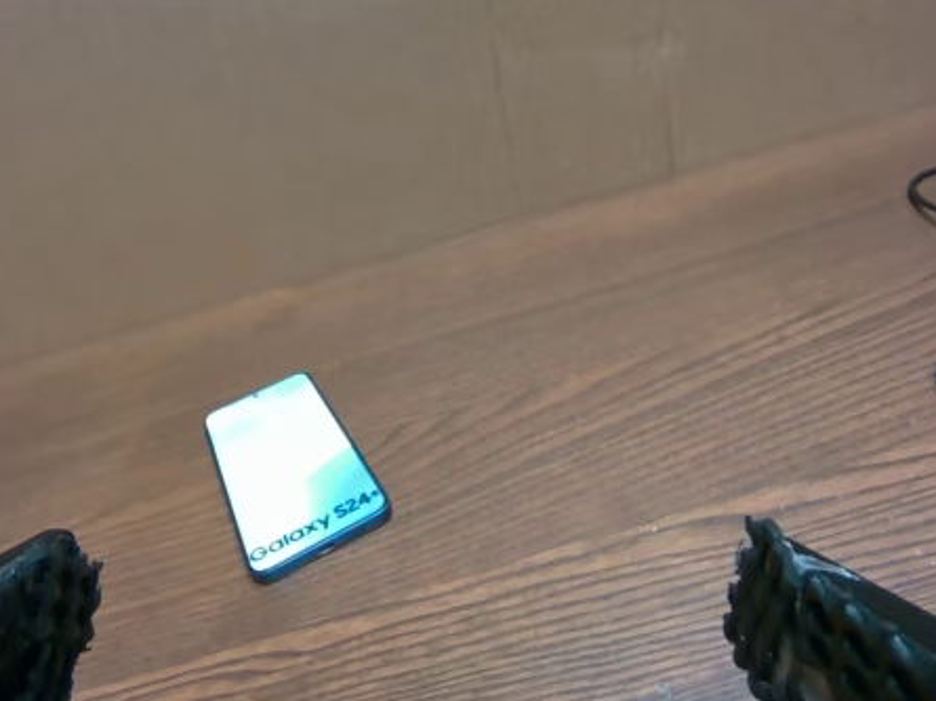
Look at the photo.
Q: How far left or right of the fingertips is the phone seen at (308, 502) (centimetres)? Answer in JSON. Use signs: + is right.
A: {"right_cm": -5.8}
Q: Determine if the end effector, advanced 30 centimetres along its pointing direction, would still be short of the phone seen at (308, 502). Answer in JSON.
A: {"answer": false}
